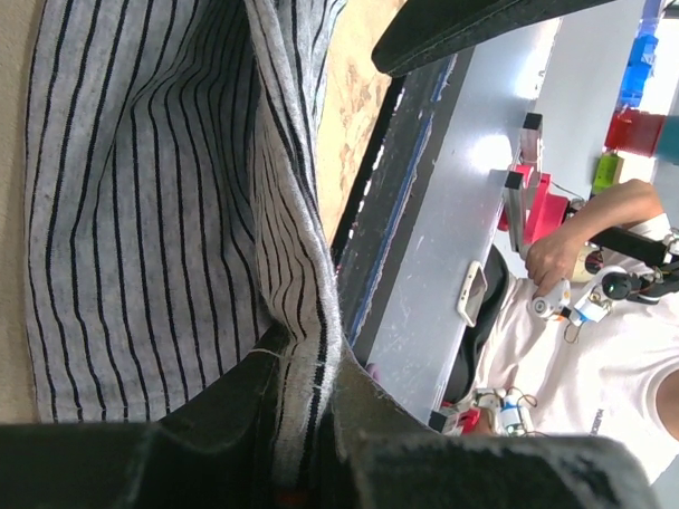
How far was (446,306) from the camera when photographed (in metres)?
0.637

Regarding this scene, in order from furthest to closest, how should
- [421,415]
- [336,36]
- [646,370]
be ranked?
[646,370], [421,415], [336,36]

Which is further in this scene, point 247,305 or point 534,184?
point 534,184

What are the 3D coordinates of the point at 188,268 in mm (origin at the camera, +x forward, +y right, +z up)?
(145, -46, -4)

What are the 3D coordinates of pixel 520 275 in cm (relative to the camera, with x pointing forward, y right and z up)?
(118.0, 44.3, -5.1)

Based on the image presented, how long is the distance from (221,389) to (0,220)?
0.084 metres

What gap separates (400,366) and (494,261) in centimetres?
57.0

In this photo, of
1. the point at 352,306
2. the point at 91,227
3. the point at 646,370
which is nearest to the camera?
the point at 91,227

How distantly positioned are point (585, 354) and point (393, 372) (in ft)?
2.156

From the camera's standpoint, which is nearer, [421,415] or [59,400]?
[59,400]

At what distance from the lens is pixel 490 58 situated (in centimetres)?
52.4

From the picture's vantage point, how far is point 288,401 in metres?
0.088

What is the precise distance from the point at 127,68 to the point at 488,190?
631 mm

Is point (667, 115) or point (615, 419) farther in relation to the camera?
point (667, 115)

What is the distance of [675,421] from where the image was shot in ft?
2.853

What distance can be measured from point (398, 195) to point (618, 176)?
241.3 cm

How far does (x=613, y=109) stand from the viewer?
2506mm

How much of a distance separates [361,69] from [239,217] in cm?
17.0

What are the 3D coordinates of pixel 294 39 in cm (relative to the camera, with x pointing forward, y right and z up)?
(12.1, -1.2, 5.4)

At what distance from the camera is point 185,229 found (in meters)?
0.143

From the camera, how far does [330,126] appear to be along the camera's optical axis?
269 millimetres

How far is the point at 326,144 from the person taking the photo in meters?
0.270

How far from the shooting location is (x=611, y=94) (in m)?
2.502
